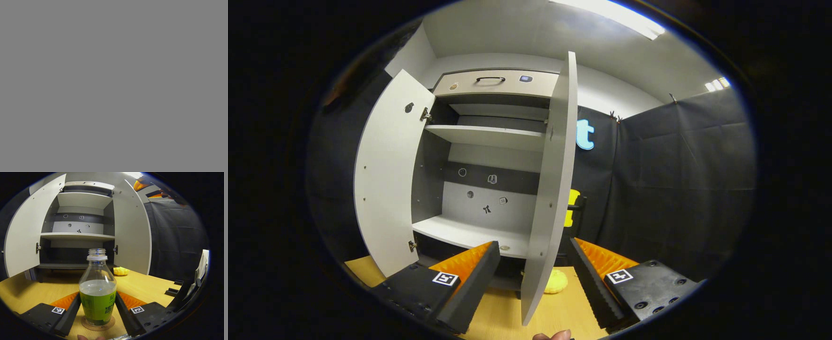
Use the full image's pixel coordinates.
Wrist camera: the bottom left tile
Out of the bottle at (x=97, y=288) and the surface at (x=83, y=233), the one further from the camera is the surface at (x=83, y=233).
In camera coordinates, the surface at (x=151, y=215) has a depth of 43.4 inches.
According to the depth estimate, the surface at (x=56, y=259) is 20.0 inches from the camera.
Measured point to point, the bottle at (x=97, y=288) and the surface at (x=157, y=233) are 55.0 inches apart.
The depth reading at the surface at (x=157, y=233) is 42.7 inches.
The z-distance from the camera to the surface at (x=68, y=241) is 21.9 inches.
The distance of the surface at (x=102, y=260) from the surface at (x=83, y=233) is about 13.5 inches.
